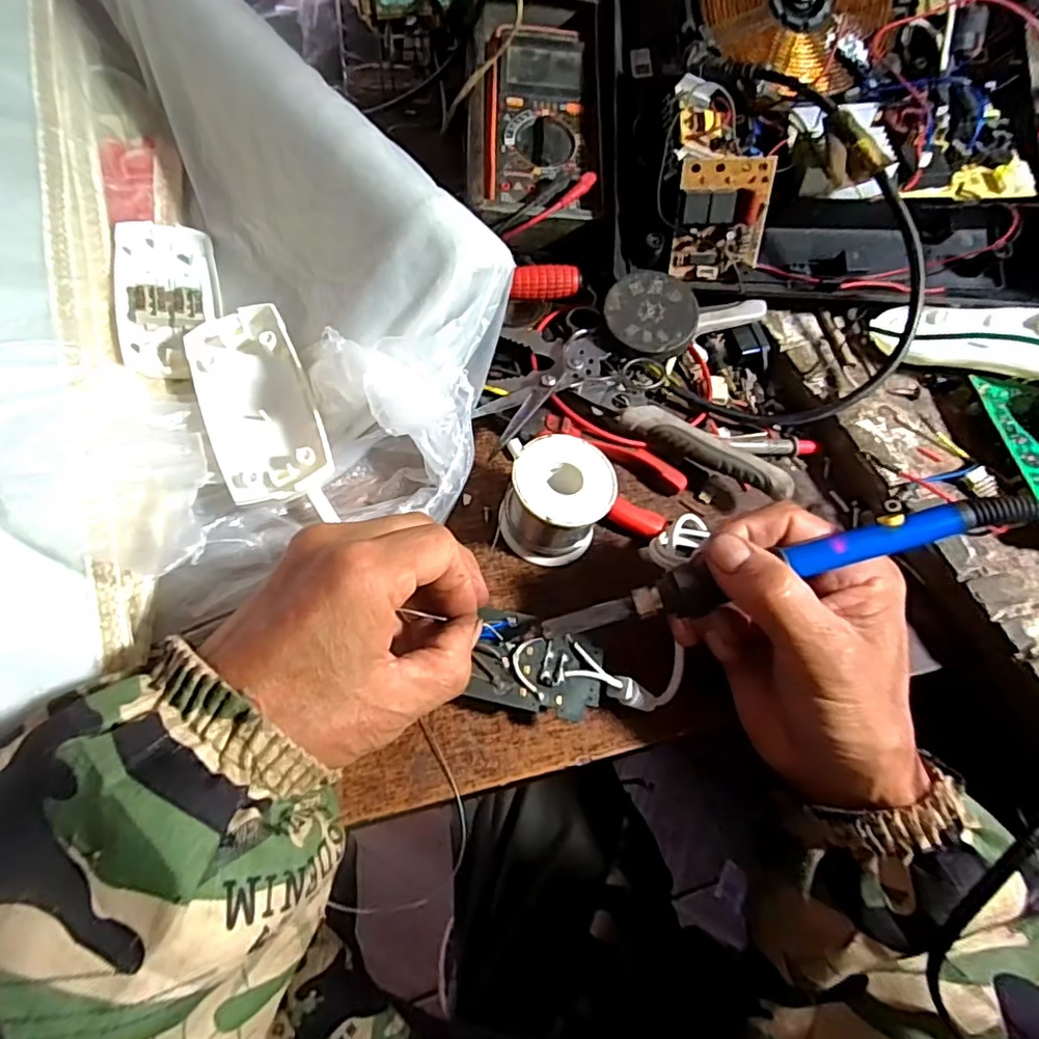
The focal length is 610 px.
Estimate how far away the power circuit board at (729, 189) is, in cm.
40.5
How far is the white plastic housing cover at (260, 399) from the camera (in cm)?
31.2
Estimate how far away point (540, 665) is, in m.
0.269
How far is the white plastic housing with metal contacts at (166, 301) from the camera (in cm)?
35.0
